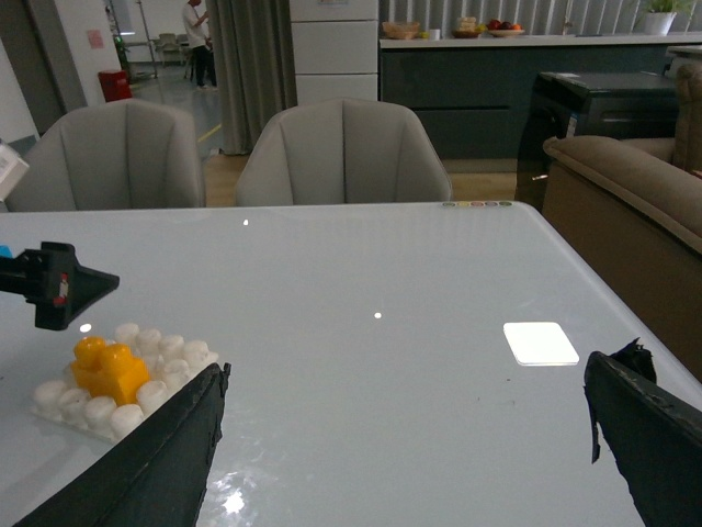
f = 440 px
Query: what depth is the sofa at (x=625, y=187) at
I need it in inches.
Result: Approximately 47.0 in.
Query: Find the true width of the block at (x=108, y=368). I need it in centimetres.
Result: Somewhere near 6.7 cm.
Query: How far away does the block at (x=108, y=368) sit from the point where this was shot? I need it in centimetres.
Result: Looks like 39.2 cm.
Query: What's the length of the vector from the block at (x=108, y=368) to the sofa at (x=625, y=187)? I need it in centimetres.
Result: Around 130.1 cm.
